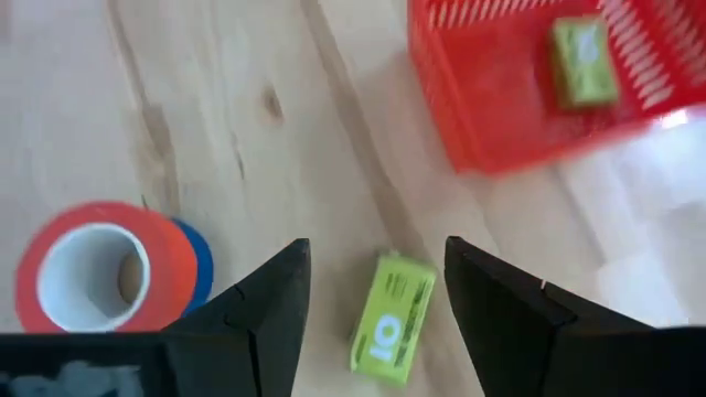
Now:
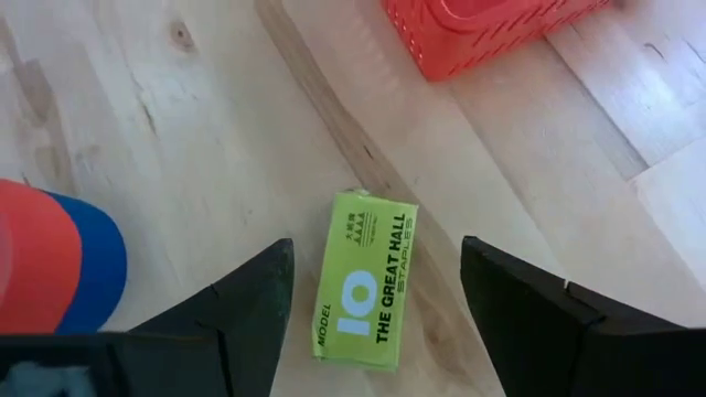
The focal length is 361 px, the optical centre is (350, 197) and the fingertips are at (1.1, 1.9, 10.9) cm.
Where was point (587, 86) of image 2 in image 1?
[576, 201]
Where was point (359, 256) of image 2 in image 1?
[391, 305]
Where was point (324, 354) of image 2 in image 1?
[357, 369]
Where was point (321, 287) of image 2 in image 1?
[362, 323]
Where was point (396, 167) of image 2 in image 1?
[421, 234]
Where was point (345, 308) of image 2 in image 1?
[376, 340]
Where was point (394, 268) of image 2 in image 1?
[414, 318]
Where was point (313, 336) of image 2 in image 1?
[352, 356]
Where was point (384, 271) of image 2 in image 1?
[406, 319]
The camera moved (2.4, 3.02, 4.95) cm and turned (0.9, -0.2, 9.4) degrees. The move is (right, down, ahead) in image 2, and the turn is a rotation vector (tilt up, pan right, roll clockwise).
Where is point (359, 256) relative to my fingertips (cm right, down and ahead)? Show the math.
In image 1: (391, 305)
Lens distortion: small
Corrected for the turn = (391, 305) rotated by (-0.9, 0.2, -9.4) degrees = (410, 303)
Parallax in x = 410 - 359 = 51 px
Pixels from centre = 410 - 350 = 60 px
Depth = (focal length * move right - pixels from centre * move ahead) / parallax = (361 * 2.4 - 60 * 4.95) / 51 = (866.4 - 297) / 51 = 569.4 / 51 = 11.2 cm
Right of the camera = (x - centre x) * depth / focal length = (359 - 350) * 11.2 / 361 = 0.3 cm
Down from the camera = (y - centre y) * depth / focal length = (256 - 197) * 11.2 / 361 = 1.8 cm
Offset = (right, down, depth) - fingertips = (0.3, 1.8, 11.2) - (1.1, 1.9, 10.9) = (-0.8, -0.1, 0.3) cm
If I closed now, would that point be between the fingertips? yes
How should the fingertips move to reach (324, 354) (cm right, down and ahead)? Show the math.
In image 1: (357, 369)
Lens distortion: small
Corrected for the turn = (357, 369) rotated by (-0.9, 0.2, -9.4) degrees = (387, 372)
Parallax in x = 387 - 324 = 63 px
Pixels from centre = 387 - 350 = 37 px
Depth = (focal length * move right - pixels from centre * move ahead) / parallax = (361 * 2.4 - 37 * 4.95) / 63 = (866.4 - 183.15) / 63 = 683.25 / 63 = 10.8 cm
Right of the camera = (x - centre x) * depth / focal length = (324 - 350) * 10.8 / 361 = -0.8 cm
Down from the camera = (y - centre y) * depth / focal length = (354 - 197) * 10.8 / 361 = 4.7 cm
Offset = (right, down, depth) - fingertips = (-0.8, 4.7, 10.8) - (1.1, 1.9, 10.9) = (-1.9, 2.8, -0.1) cm
If I closed now, would that point be between the fingertips? no
